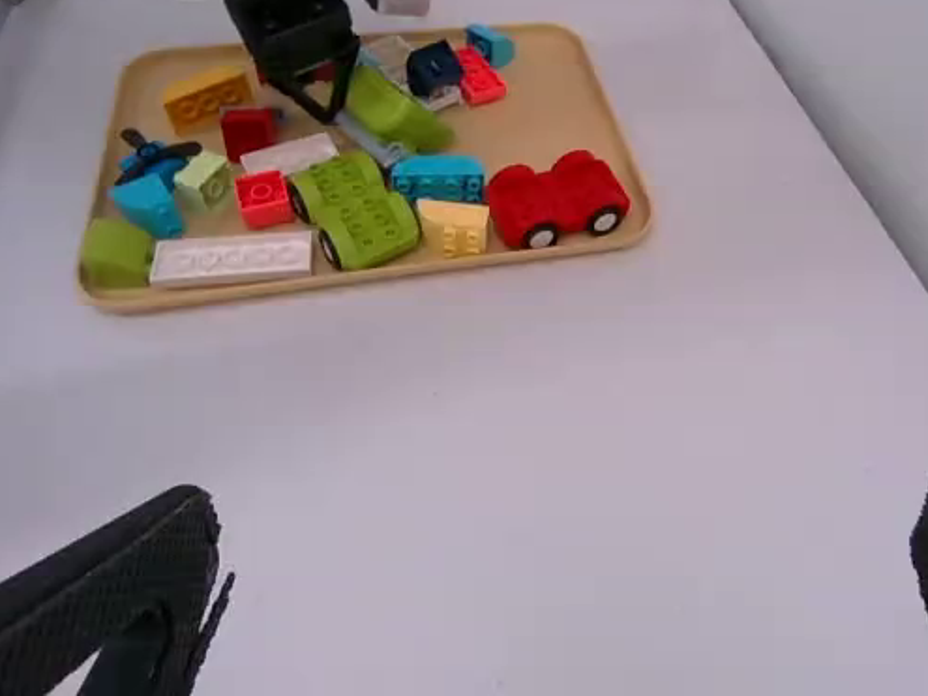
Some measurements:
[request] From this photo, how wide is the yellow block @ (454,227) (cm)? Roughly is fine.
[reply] 4 cm
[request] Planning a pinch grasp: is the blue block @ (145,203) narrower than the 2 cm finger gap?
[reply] No
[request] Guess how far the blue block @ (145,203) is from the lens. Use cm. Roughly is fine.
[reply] 46 cm
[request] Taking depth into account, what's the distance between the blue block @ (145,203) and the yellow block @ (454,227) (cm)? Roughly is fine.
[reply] 20 cm
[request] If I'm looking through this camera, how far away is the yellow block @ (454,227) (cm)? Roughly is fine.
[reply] 48 cm
